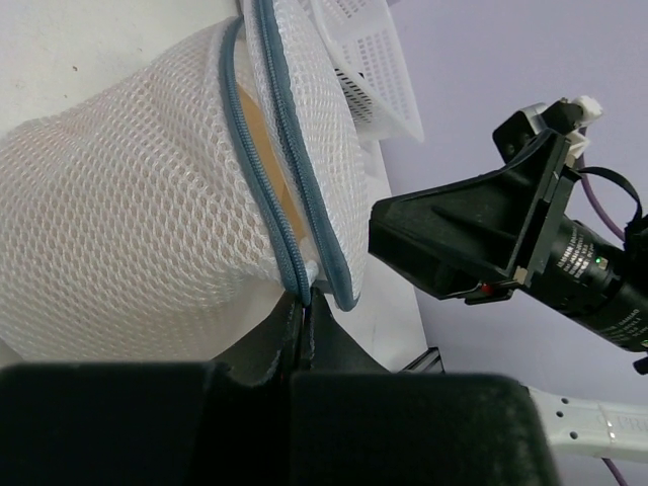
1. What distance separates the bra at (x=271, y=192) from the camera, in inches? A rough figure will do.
5
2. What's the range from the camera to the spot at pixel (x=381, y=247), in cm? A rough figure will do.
27
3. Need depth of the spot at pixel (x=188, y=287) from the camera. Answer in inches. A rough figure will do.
5
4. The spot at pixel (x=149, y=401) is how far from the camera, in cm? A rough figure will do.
3
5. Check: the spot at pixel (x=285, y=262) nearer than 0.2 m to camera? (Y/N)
Y
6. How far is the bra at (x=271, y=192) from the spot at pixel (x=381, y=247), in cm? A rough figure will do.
16
